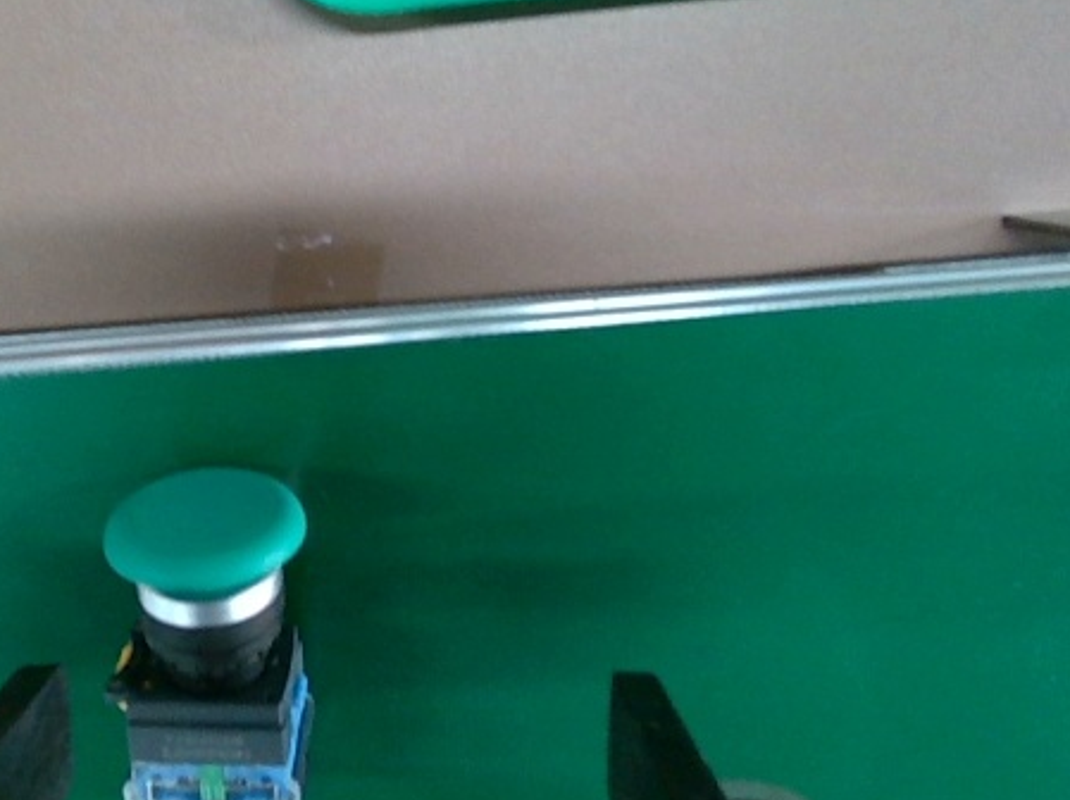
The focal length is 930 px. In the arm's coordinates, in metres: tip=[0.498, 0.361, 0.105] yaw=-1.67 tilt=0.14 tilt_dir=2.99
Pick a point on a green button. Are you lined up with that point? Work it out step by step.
Green button: pixel (206, 655)
Spot straight below the gripper: (359, 585)
Offset right in the picture ≈ -0.027 m
Offset up in the picture ≈ 0.004 m
Picture right, in the arm's axes = (cos(yaw), sin(yaw)) = (cos(-1.67), sin(-1.67)) = (-0.099, -0.995)
Picture up, in the arm's axes = (-sin(yaw), cos(yaw)) = (0.995, -0.099)
Move = offset right × picture right + offset up × picture up = -0.027 × (-0.099, -0.995) + 0.004 × (0.995, -0.099) = (0.007, 0.026) m
Goal = tip + move = (0.498, 0.361) + (0.007, 0.026) = (0.505, 0.387) m
Length of the move = √(0.007² + 0.026²) = 0.027 m
Lined up (within 0.02 m)? 0.027 ≥ 0.02, so no
